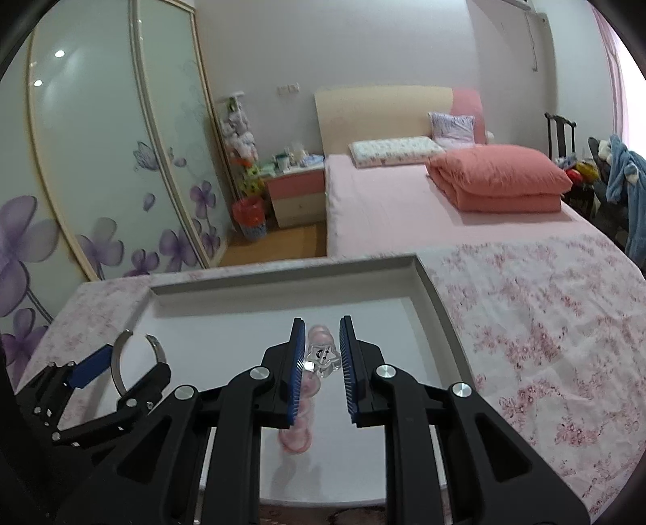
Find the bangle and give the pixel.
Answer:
[121, 363]

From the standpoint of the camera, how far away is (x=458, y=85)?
1530 mm

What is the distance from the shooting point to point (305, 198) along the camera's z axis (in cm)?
187.1

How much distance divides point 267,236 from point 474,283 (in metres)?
1.865

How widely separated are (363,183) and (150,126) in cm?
132.4

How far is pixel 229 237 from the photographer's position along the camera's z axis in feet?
6.630

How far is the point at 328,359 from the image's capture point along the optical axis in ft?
0.391

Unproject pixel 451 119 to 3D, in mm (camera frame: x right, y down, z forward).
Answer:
(1055, -1166, 1596)

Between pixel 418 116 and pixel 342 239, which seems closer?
pixel 342 239

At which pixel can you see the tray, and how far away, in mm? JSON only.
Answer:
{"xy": [428, 282], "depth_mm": 212}

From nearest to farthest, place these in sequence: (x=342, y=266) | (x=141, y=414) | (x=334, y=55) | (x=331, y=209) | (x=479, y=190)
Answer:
1. (x=141, y=414)
2. (x=342, y=266)
3. (x=479, y=190)
4. (x=331, y=209)
5. (x=334, y=55)

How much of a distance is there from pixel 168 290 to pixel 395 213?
96.0cm

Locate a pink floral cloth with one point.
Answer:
(545, 306)

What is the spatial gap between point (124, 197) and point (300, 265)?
120.1cm

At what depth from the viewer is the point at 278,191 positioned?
6.065 feet

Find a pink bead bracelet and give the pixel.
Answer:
(311, 387)

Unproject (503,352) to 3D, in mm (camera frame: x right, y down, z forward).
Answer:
(157, 78, 164)

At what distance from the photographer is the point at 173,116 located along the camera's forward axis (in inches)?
48.30

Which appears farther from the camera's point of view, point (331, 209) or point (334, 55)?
point (334, 55)

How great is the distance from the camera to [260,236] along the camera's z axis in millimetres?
1958

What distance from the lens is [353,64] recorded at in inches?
60.33
